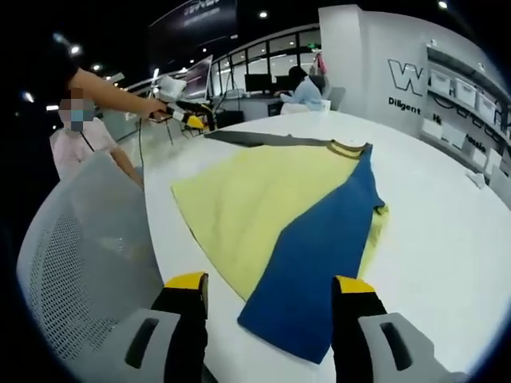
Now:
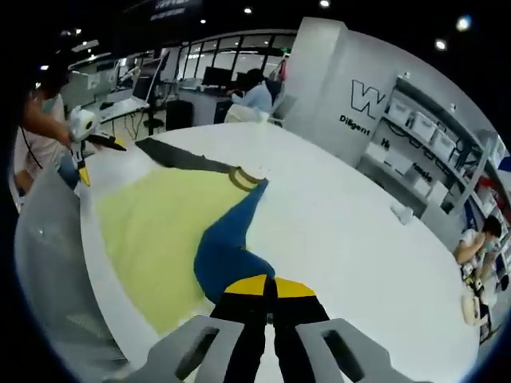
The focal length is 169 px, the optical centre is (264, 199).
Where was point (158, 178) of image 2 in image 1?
[248, 155]
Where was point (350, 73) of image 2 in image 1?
[383, 54]
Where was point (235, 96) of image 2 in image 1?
[284, 95]
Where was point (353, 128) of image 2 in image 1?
[403, 108]
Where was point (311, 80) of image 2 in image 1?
[351, 67]
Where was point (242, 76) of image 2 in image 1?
[281, 78]
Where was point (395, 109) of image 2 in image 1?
[436, 80]
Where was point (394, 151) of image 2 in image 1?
[446, 125]
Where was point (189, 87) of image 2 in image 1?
[234, 96]
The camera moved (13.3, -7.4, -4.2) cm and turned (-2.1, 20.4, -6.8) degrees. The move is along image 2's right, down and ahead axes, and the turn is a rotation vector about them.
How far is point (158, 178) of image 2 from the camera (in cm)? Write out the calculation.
Match in image 1: (248, 155)
Lens distortion: too large to triangulate
Depth by eye ≈ 39.9 cm
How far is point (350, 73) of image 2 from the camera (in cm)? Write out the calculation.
Match in image 1: (383, 54)
Lens distortion: too large to triangulate
Depth by eye ≈ 176.7 cm
